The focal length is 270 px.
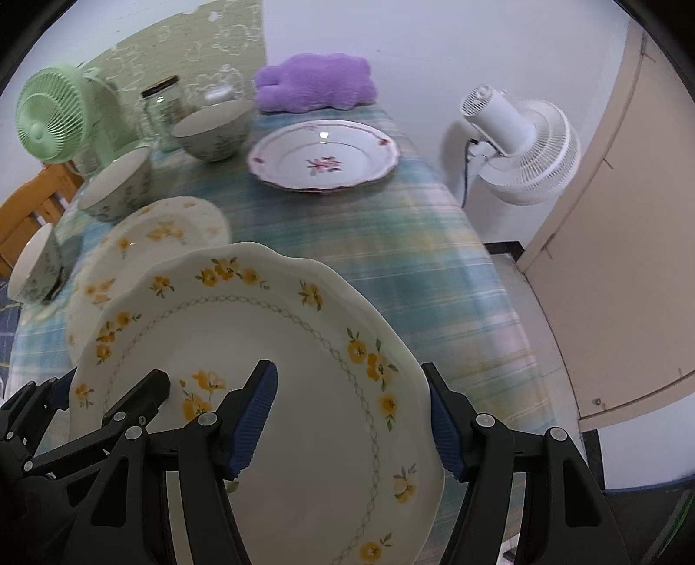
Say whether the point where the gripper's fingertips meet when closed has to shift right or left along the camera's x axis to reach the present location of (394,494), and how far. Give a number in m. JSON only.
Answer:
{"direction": "right", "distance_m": 0.018}

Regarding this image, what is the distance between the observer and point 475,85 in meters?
0.449

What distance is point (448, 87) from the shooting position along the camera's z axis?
46.1 centimetres

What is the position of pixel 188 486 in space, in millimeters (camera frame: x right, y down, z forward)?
(-39, 47, 45)

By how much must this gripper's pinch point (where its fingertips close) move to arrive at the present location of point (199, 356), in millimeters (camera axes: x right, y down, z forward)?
(-84, -3, 3)

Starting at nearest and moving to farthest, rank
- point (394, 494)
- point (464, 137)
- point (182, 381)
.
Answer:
1. point (394, 494)
2. point (182, 381)
3. point (464, 137)

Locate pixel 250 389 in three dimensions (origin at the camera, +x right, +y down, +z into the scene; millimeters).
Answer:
(-35, 34, 91)

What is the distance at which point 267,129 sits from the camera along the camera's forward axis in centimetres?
37.3

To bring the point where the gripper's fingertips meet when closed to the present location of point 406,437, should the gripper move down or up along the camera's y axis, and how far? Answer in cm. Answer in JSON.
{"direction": "down", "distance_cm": 1.8}

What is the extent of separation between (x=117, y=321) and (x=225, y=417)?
4.46 inches

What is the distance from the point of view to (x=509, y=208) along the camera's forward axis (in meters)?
0.889

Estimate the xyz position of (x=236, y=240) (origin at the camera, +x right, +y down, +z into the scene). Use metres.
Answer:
(-0.107, -0.056, 0.243)

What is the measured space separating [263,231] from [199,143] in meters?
0.165

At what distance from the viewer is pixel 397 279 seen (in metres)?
0.222

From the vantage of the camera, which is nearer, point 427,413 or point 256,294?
point 427,413

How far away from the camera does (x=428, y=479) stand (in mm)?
79

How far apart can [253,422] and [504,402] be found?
0.179 metres

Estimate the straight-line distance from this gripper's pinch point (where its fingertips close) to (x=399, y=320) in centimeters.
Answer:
8.6

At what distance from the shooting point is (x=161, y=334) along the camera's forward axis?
13.3 cm

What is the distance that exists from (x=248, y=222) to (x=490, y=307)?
0.246 meters

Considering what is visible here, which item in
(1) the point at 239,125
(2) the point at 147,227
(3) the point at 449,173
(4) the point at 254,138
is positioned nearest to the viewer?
(2) the point at 147,227

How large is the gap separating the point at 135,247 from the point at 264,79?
39.0cm

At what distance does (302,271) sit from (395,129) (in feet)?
1.216

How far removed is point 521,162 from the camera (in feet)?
1.368

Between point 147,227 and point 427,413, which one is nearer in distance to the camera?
point 427,413

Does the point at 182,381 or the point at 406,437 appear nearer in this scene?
the point at 406,437

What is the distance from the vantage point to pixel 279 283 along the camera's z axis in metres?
0.131
